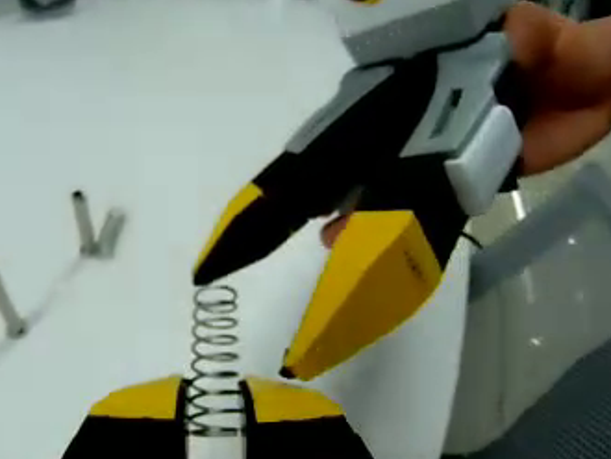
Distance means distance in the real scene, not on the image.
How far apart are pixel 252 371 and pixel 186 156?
0.246 meters

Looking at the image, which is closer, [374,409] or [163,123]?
[374,409]

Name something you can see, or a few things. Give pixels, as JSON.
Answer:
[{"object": "spring", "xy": [215, 337]}]

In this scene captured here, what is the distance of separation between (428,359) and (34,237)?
12.86 inches

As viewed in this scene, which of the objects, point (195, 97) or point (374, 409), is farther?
point (195, 97)

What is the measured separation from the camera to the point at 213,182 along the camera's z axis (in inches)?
14.65

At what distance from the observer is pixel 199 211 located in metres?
0.336

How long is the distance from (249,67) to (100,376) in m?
0.556

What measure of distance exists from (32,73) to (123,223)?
16.49 inches

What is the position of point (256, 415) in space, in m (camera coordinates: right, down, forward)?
(-0.010, 0.045, 0.087)

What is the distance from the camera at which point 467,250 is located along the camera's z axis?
1.238ft

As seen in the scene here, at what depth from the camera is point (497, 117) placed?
106 mm

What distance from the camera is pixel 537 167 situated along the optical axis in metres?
0.174

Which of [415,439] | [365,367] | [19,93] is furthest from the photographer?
[19,93]

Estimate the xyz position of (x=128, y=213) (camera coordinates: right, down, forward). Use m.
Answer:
(-0.151, -0.012, 0.315)

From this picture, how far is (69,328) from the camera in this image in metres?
0.222

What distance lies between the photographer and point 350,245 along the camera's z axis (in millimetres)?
108

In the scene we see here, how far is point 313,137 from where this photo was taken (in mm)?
156
